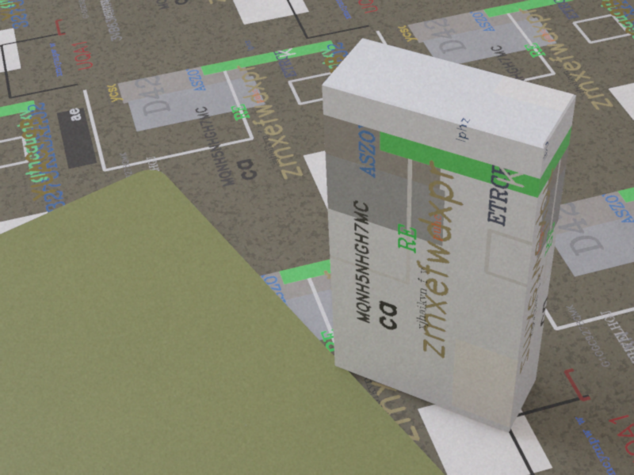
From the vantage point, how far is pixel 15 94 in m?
0.764

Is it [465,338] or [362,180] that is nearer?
[362,180]

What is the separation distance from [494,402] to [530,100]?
15.9 centimetres

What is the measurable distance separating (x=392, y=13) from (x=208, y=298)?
0.968ft

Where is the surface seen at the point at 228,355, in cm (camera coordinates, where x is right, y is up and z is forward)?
(-4.5, -6.1, 59.0)

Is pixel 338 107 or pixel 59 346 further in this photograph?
pixel 59 346

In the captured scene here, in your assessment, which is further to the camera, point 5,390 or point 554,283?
point 554,283

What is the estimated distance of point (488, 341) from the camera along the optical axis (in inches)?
20.18

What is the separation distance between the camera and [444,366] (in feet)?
1.770

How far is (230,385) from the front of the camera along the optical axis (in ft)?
1.891

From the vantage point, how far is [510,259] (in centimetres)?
47.3

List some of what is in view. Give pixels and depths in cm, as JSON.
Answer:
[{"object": "box", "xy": [442, 225], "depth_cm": 47.9}]

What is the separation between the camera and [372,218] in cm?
49.8

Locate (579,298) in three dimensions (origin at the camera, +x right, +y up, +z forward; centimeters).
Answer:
(13.9, -3.3, 61.2)

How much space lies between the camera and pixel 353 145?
18.69 inches

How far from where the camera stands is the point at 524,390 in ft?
1.806

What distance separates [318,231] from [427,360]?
140 millimetres

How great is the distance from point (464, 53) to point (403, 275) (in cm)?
30.7
